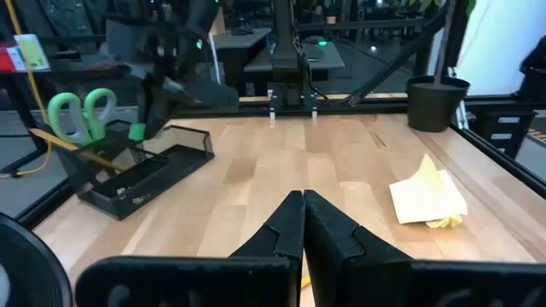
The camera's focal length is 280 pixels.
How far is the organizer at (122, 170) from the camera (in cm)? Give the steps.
True size ≈ 13.0 cm
Edge pixels: (122, 121), (156, 196)
Size in pixels = √((156 - 122)² + (196 - 121)²) = 82 px
Depth = focal length × true size / size in pixels = 280 × 13.0 / 82 = 44.4 cm
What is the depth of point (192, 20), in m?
0.32
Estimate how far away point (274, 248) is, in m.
0.06
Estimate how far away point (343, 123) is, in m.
0.66
